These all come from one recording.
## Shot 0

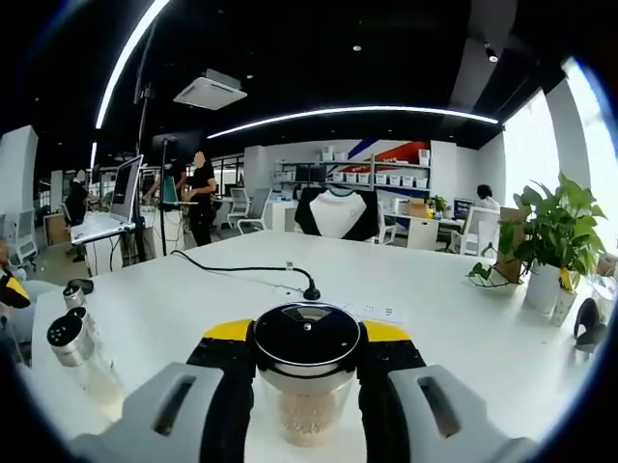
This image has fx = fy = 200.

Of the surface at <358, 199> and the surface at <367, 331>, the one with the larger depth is the surface at <358, 199>.
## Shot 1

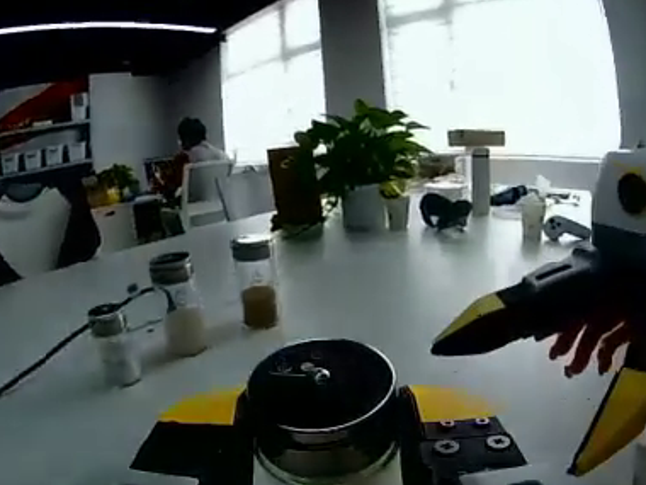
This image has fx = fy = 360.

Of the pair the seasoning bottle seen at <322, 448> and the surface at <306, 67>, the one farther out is the surface at <306, 67>.
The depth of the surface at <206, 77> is 4.159 meters.
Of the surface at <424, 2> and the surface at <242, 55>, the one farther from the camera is the surface at <242, 55>.
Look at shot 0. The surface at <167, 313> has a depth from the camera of 0.299 meters.
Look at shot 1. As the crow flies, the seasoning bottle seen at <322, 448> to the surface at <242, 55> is 4.320 meters.
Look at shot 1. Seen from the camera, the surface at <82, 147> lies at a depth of 3.822 meters.
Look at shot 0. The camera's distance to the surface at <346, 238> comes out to 1.042 meters.
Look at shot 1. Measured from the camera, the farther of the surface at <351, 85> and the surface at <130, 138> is the surface at <130, 138>.
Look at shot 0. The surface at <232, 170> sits 5.543 meters from the camera.
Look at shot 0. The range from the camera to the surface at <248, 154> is 5.376 meters.
